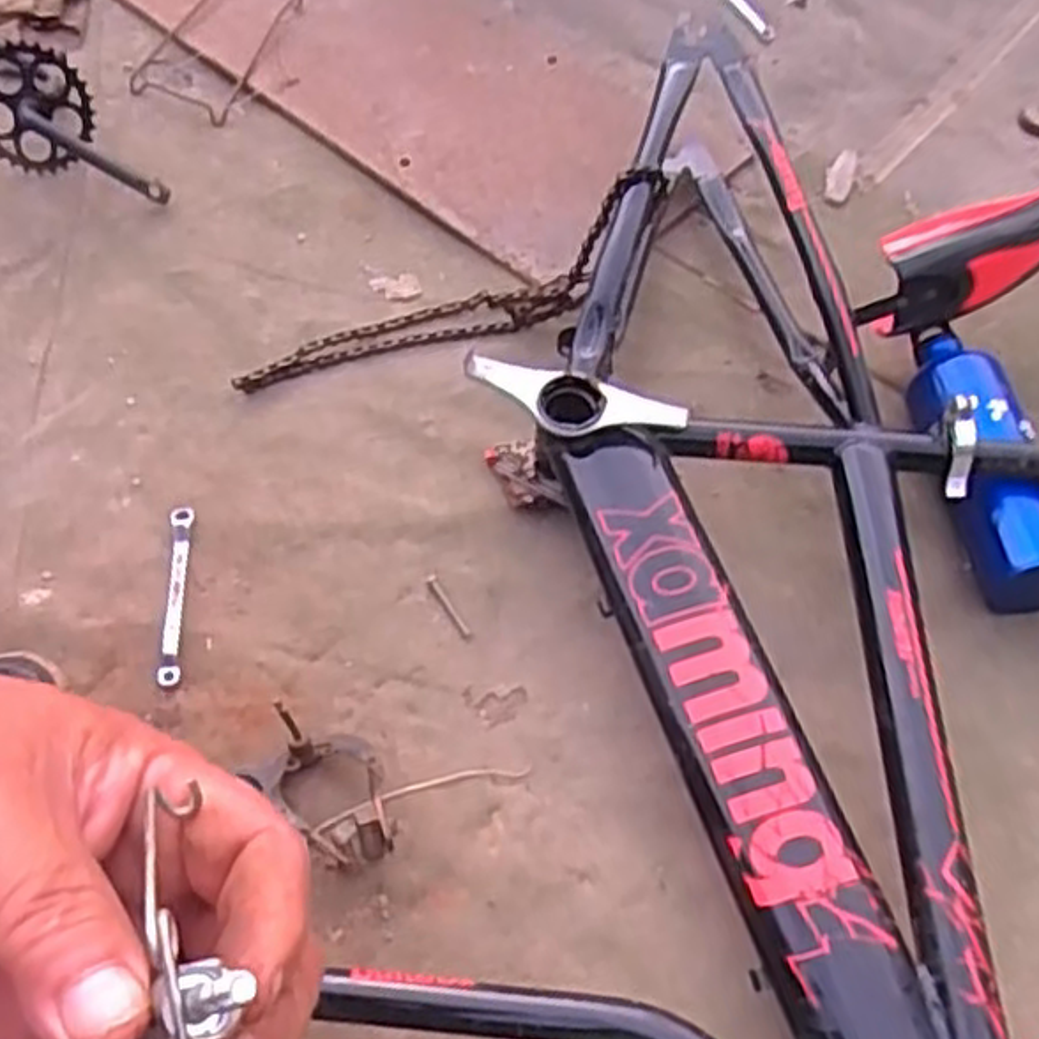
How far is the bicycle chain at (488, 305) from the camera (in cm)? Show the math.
Opposite edges: (239, 393), (663, 171)
Physical size ≈ 38.1 cm
Size in the image = √((663 - 239)² + (393 - 171)²) = 479 px
Focal length ≈ 1110 px
Depth = focal length · physical size / size in the image = 1110 · 38.1 / 479 = 88.3 cm
